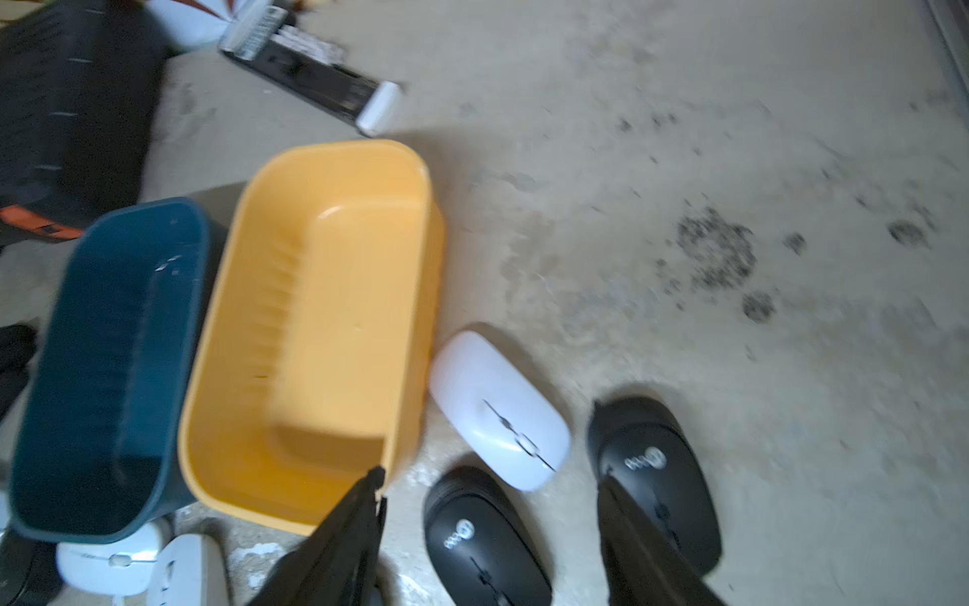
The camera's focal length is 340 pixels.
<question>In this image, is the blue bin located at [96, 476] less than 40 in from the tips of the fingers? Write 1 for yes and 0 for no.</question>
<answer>1</answer>
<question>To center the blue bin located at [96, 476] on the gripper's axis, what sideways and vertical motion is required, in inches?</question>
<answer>Left: 13.7 in, down: 7.1 in.</answer>
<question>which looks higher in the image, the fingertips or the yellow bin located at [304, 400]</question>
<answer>The yellow bin located at [304, 400].</answer>
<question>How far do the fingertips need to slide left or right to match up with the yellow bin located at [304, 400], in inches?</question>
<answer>Left: 5.9 in.</answer>
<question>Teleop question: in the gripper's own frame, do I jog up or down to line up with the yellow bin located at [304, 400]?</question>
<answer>Down.</answer>
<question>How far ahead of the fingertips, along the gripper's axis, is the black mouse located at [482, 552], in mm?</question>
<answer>Roughly 60 mm.</answer>
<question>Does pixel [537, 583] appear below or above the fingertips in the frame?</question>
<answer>Below.</answer>
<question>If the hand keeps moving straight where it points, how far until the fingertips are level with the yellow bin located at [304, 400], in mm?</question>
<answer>Roughly 156 mm.</answer>
